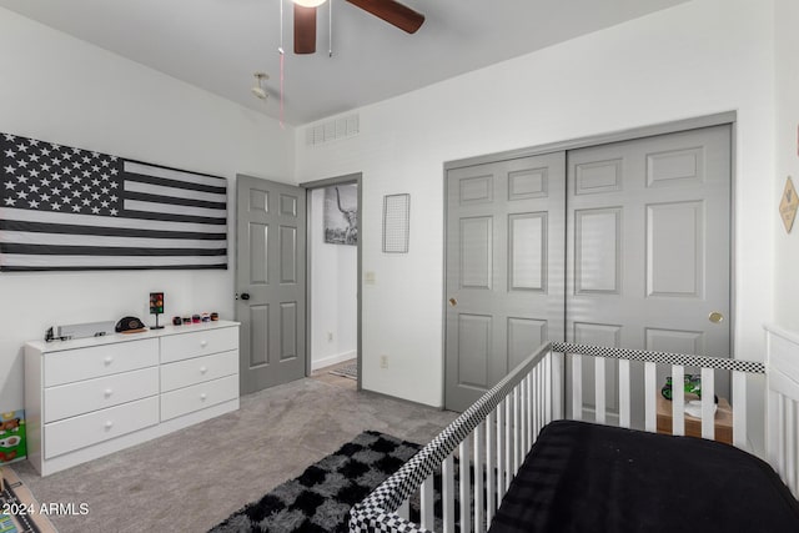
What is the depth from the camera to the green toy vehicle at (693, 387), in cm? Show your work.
Edges: (660, 390), (717, 395)
True size parallel to the image plane ~ 29.0 cm
Size in the image = sqrt((717 - 660)**2 + (395 - 390)**2) = 57 px
Focal length ~ 380 px
Distance from the camera = focal length * true size / size in the image = 380 * 29.0 / 57 = 193.3 cm
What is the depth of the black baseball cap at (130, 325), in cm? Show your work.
Edges: (114, 327), (145, 325)
True size parallel to the image plane ~ 21.3 cm
Size in the image = sqrt((145 - 114)**2 + (327 - 325)**2) = 31 px
Distance from the camera = focal length * true size / size in the image = 380 * 21.3 / 31 = 261.1 cm
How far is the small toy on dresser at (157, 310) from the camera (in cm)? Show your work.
Edges: (156, 291), (156, 329)
True size parallel to the image plane ~ 27.6 cm
Size in the image = 329 - 291 = 38 px
Distance from the camera = focal length * true size / size in the image = 380 * 27.6 / 38 = 276.0 cm
